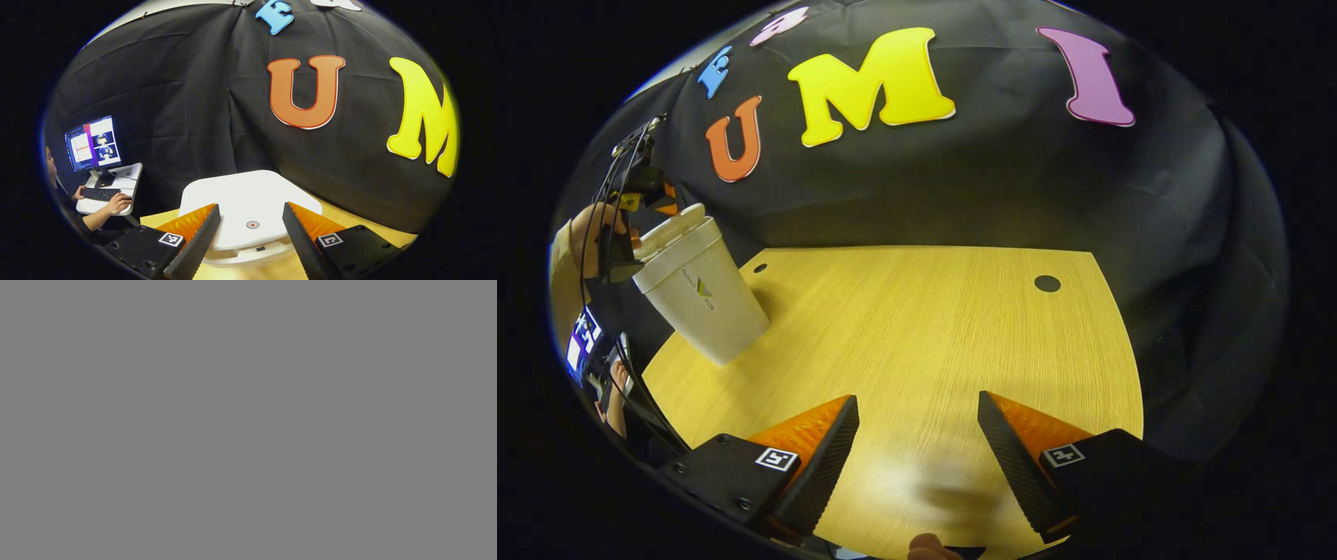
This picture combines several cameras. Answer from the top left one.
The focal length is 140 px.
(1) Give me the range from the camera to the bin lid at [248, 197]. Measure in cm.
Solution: 20.0 cm
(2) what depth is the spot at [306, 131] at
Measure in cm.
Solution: 42.2 cm
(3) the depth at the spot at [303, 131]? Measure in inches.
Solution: 17.1 in
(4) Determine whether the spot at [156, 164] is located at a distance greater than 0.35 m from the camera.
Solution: yes
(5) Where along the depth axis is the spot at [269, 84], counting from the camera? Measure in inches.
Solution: 20.1 in
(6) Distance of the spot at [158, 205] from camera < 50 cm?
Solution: no
